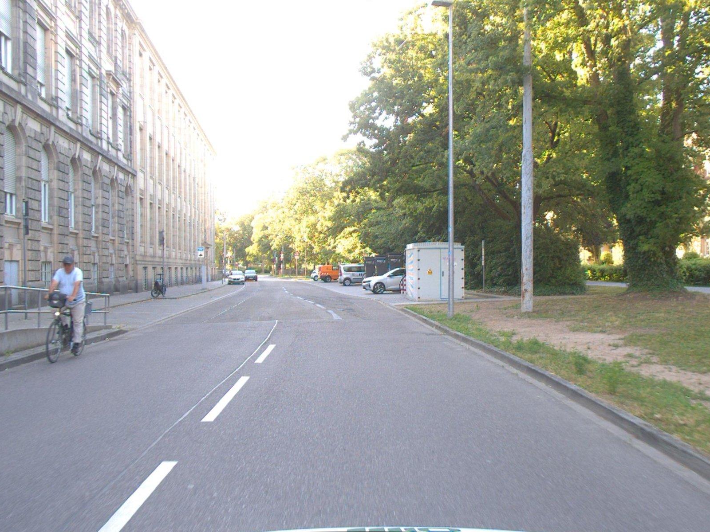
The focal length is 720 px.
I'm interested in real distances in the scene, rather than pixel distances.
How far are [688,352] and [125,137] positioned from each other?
122ft

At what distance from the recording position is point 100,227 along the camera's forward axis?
35426 millimetres

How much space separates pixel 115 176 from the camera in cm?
3795

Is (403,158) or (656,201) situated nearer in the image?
(656,201)

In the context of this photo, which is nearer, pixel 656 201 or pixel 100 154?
pixel 656 201

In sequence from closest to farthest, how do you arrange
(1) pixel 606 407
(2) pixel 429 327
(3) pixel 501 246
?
(1) pixel 606 407 < (2) pixel 429 327 < (3) pixel 501 246

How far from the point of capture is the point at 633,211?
20.8m

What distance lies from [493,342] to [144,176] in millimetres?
37042

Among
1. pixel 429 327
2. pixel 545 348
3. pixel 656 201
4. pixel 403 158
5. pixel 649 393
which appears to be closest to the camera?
pixel 649 393

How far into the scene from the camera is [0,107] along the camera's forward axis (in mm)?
22693

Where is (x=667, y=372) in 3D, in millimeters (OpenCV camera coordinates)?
(4147, 1346, 9459)

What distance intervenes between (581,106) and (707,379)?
47.2 ft

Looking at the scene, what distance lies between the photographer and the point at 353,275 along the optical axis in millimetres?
64488

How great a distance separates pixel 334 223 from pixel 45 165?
50160 millimetres

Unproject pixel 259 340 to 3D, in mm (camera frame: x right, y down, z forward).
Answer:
(-2049, 1520, 15384)

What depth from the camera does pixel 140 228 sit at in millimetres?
43821

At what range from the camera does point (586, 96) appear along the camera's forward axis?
2153 centimetres

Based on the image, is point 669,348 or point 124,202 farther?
point 124,202

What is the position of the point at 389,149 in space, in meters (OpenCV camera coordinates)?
(1.59, -5.13, 33.07)

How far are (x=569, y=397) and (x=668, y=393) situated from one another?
1.11m

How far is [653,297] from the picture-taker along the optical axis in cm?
2122

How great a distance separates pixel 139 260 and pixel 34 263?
1778 cm

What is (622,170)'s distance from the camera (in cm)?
2227
